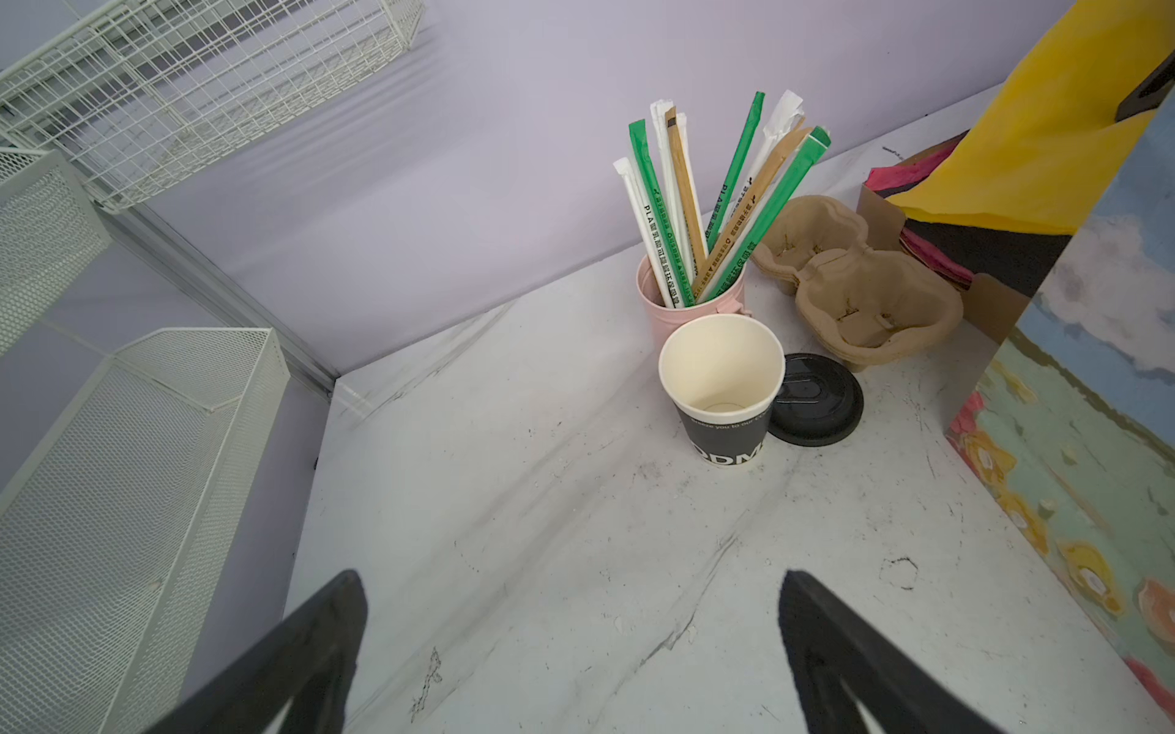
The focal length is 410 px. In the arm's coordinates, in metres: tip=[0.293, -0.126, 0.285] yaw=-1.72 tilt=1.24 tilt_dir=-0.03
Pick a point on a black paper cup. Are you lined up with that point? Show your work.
Black paper cup: at (719, 365)
Where the gripper would land if it went straight down: (700, 712)
Error right in the picture ~ 0.067 m
Error up in the picture ~ 0.204 m
Picture right, in the arm's axes = (cos(yaw), sin(yaw)) = (cos(-1.72), sin(-1.72)) = (-0.149, -0.989)
Picture up, in the arm's axes = (-sin(yaw), cos(yaw)) = (0.989, -0.149)
Move = error right * picture right + error up * picture up = 0.067 * (-0.149, -0.989) + 0.204 * (0.989, -0.149) = (0.192, -0.097) m
New position = tip + move = (0.293, -0.126) + (0.192, -0.097) = (0.485, -0.223) m
Length of the move = sqrt(0.192**2 + (-0.097)**2) = 0.215 m
Lined up (within 0.02 m)? 0.215 >= 0.02, so no
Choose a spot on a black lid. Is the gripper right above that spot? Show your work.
Black lid: at (817, 406)
Where the gripper would land if it went straight down: (700, 712)
Error right in the picture ~ 0.142 m
Error up in the picture ~ 0.187 m
Picture right, in the arm's axes = (cos(yaw), sin(yaw)) = (cos(-1.72), sin(-1.72)) = (-0.149, -0.989)
Picture up, in the arm's axes = (-sin(yaw), cos(yaw)) = (0.989, -0.149)
Move = error right * picture right + error up * picture up = 0.142 * (-0.149, -0.989) + 0.187 * (0.989, -0.149) = (0.164, -0.168) m
New position = tip + move = (0.293, -0.126) + (0.164, -0.168) = (0.457, -0.294) m
Length of the move = sqrt(0.164**2 + (-0.168)**2) = 0.235 m
Lined up (within 0.02 m)? 0.235 >= 0.02, so no
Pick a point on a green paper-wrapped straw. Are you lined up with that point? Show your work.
Green paper-wrapped straw: at (756, 105)
Where the gripper would land if it went straight down: (700, 712)
Error right in the picture ~ 0.131 m
Error up in the picture ~ 0.316 m
Picture right, in the arm's axes = (cos(yaw), sin(yaw)) = (cos(-1.72), sin(-1.72)) = (-0.149, -0.989)
Picture up, in the arm's axes = (-sin(yaw), cos(yaw)) = (0.989, -0.149)
Move = error right * picture right + error up * picture up = 0.131 * (-0.149, -0.989) + 0.316 * (0.989, -0.149) = (0.293, -0.177) m
New position = tip + move = (0.293, -0.126) + (0.293, -0.177) = (0.586, -0.303) m
Length of the move = sqrt(0.293**2 + (-0.177)**2) = 0.342 m
Lined up (within 0.02 m)? 0.342 >= 0.02, so no
